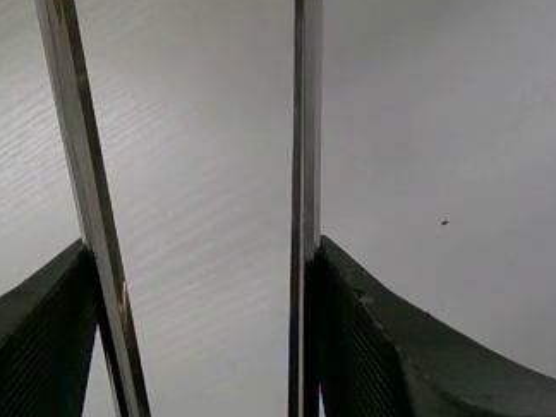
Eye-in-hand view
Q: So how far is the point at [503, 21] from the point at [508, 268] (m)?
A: 0.104 m
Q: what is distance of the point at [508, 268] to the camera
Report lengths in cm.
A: 29.1 cm
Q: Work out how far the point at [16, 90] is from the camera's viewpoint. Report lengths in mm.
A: 231 mm
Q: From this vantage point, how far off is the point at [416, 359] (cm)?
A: 8.7 cm
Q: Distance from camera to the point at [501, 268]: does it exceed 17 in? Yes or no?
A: No
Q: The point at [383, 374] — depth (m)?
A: 0.087 m
